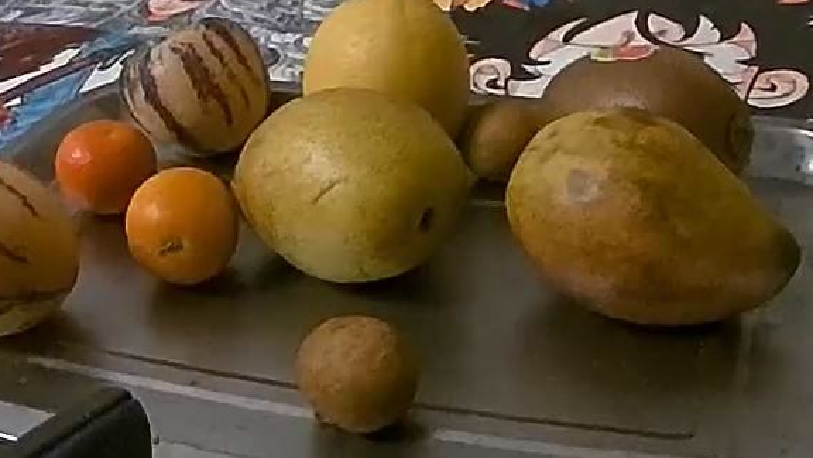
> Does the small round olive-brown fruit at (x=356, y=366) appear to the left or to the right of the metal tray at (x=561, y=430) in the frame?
left
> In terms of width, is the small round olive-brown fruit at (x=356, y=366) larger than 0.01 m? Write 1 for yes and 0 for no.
1
